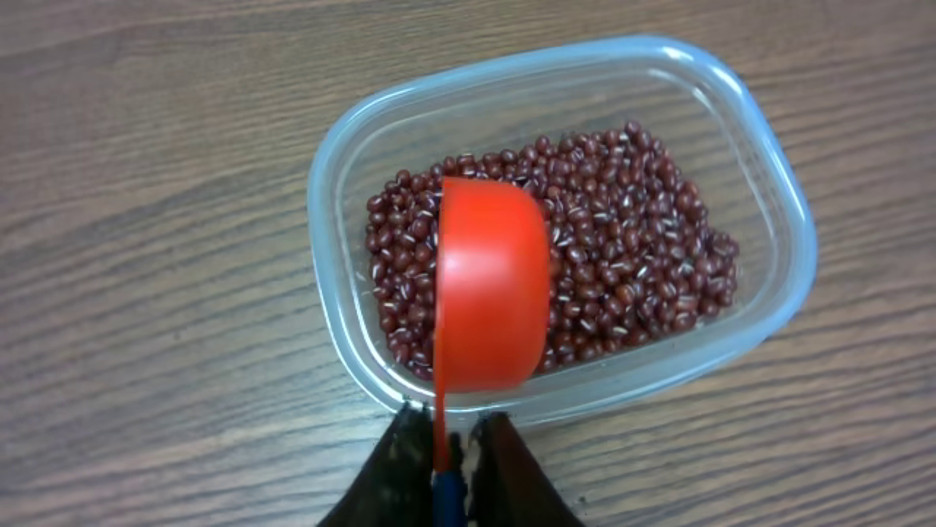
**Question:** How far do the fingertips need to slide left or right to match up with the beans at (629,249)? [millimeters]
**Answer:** Right by 62mm.

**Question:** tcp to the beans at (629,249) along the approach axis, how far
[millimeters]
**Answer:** 94mm.

